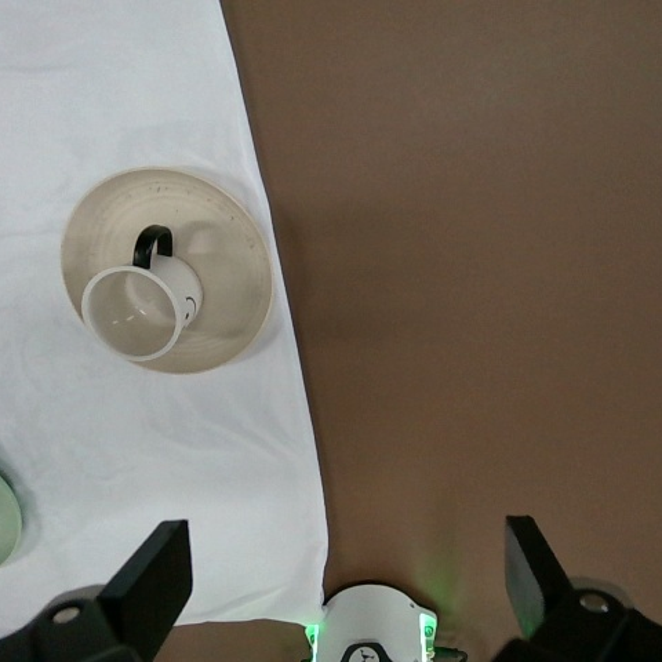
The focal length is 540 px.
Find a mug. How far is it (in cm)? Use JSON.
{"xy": [141, 313], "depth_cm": 56.7}
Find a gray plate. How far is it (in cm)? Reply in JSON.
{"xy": [232, 262], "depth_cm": 55.5}
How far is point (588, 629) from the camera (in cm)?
9.6
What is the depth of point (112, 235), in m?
0.542
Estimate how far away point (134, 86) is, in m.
0.505
